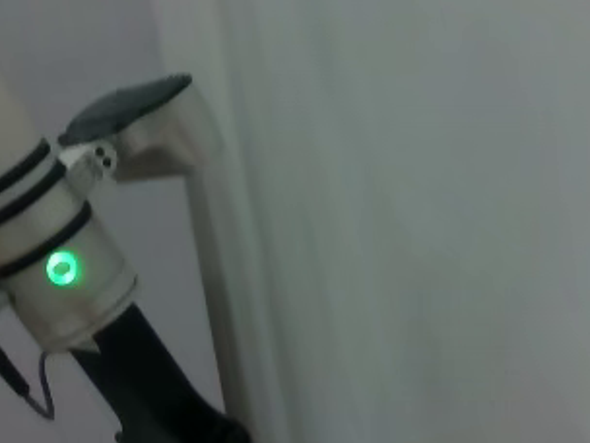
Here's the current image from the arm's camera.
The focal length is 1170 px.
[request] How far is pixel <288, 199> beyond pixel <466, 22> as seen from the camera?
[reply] 438 mm
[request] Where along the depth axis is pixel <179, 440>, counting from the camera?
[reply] 567 mm
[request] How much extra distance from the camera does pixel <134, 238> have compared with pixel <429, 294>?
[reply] 552 mm
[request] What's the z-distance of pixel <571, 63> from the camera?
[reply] 756 mm
